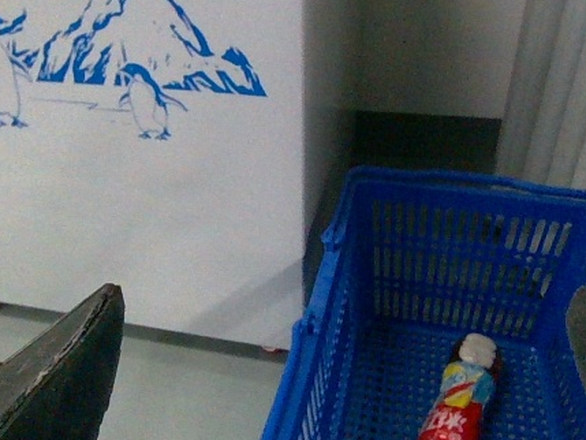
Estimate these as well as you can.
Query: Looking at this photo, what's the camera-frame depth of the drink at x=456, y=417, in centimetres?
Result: around 61.4 centimetres
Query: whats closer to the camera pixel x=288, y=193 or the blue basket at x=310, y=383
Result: the blue basket at x=310, y=383
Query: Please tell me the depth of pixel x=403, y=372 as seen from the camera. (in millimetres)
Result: around 723 millimetres
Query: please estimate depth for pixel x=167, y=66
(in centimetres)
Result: around 51.9 centimetres
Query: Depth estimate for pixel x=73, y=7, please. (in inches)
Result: around 19.6 inches
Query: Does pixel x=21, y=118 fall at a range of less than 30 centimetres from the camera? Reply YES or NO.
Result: NO
